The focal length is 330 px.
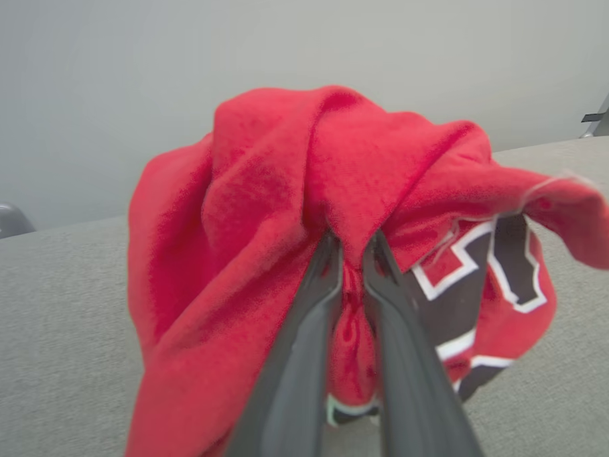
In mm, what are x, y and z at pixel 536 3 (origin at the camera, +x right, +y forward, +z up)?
(369, 462, 361)

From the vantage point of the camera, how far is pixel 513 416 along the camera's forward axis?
185mm

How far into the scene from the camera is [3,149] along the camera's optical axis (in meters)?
0.483

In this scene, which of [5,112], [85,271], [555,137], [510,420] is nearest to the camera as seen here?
[510,420]

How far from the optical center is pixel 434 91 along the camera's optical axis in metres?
0.537

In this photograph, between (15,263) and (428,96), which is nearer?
(15,263)

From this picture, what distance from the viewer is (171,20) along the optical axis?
1.327 feet

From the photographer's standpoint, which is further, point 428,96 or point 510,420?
point 428,96

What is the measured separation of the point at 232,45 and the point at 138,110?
0.163 m

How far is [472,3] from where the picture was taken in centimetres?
44.6

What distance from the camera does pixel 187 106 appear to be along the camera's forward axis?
1.585ft

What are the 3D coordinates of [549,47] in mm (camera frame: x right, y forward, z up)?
(435, 519, 323)

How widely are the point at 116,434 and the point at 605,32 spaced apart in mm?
878

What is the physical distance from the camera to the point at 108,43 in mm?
412

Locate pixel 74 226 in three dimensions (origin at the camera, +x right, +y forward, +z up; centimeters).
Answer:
(-22.7, 34.3, 0.2)

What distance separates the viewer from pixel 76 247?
1.029ft

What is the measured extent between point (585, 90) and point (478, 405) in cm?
74.6

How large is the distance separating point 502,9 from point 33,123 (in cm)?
70.5

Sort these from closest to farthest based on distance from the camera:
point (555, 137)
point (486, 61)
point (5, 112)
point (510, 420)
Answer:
point (510, 420), point (5, 112), point (486, 61), point (555, 137)

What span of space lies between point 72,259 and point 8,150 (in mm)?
320

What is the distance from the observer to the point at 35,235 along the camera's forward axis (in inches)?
13.49

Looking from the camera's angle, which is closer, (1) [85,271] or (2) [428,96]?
(1) [85,271]

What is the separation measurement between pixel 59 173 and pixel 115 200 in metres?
0.084
